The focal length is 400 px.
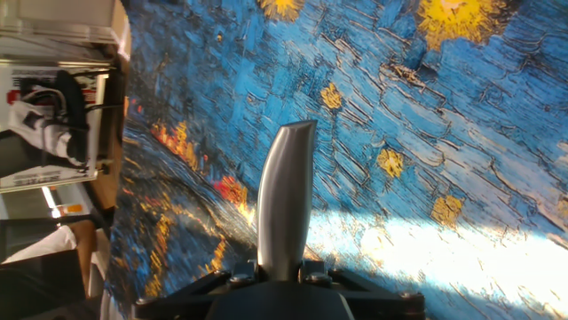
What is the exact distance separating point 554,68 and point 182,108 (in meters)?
0.44

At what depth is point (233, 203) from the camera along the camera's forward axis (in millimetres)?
481

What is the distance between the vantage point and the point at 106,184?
135.45 inches

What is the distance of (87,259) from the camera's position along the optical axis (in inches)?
49.58

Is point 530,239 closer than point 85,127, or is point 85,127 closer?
point 530,239

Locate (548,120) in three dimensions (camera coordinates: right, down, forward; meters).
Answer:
(0.150, -0.021, 0.231)

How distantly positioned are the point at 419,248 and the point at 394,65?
0.14 metres

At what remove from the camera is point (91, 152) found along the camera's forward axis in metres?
3.06

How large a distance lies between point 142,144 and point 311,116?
389 mm

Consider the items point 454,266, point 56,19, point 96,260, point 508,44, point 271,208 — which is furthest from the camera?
point 56,19

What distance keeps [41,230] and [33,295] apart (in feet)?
2.23

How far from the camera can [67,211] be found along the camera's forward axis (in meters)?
3.86

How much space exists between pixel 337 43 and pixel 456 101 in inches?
4.57

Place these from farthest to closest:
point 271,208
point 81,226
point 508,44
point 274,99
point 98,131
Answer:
1. point 98,131
2. point 81,226
3. point 274,99
4. point 508,44
5. point 271,208

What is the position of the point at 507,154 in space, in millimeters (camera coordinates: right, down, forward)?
(137, -1, 250)

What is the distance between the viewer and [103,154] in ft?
10.57

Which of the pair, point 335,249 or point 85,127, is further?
point 85,127

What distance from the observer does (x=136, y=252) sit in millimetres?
734

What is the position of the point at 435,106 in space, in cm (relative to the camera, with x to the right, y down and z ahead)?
(10.3, -3.5, 28.0)

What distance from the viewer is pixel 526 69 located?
0.780 ft

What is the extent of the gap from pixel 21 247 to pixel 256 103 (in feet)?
5.25

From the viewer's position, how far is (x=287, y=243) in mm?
147

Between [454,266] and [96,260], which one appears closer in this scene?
[454,266]
